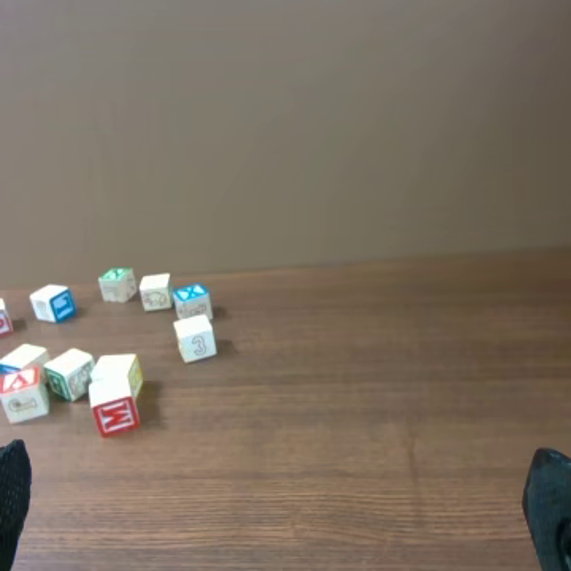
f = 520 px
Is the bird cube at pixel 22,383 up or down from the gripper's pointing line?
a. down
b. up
a
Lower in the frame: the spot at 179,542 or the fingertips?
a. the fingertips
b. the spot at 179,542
b
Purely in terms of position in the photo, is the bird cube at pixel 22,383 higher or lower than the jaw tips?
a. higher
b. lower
a
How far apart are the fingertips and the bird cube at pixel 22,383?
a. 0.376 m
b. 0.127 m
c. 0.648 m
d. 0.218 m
a
